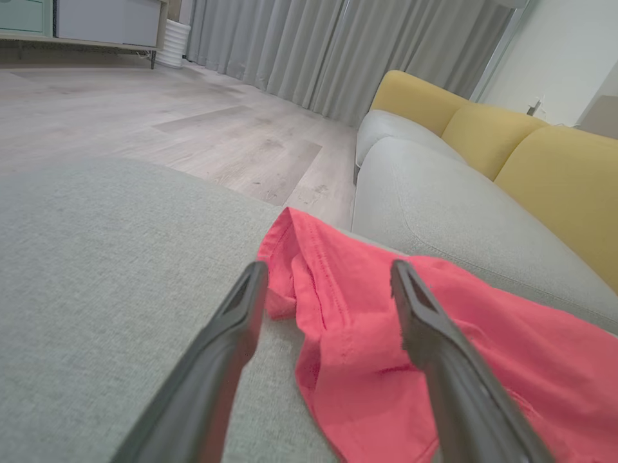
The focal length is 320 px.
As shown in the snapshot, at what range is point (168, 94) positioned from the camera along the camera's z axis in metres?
2.059

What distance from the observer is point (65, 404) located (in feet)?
0.450

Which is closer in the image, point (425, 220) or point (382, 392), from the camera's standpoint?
point (382, 392)

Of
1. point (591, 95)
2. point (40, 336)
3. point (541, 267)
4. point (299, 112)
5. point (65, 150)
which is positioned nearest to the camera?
point (40, 336)

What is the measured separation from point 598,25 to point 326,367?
2442 millimetres

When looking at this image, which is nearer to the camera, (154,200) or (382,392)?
(382,392)

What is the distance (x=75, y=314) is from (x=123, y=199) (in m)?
0.140

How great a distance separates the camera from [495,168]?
1.541 m

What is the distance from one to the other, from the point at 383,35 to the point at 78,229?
11.539 feet

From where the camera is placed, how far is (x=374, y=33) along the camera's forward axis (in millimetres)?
3068

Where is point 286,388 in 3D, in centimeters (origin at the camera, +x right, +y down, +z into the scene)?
(-1.2, 8.7, 17.1)

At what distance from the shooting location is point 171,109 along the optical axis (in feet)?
5.942

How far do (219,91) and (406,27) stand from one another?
187.1 centimetres

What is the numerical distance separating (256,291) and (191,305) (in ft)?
0.431

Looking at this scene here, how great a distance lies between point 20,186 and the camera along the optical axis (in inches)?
10.47

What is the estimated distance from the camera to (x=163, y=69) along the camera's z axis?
8.777ft

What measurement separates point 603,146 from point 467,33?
260.6cm

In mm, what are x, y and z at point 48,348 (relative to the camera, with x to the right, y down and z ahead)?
(-128, 58, 156)

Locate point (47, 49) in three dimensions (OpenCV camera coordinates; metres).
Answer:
(-1.624, -1.131, 2.008)

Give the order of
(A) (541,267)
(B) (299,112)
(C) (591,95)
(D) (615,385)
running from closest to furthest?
(D) (615,385), (A) (541,267), (C) (591,95), (B) (299,112)

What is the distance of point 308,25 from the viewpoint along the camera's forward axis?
314.8 centimetres

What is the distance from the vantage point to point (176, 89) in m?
2.244
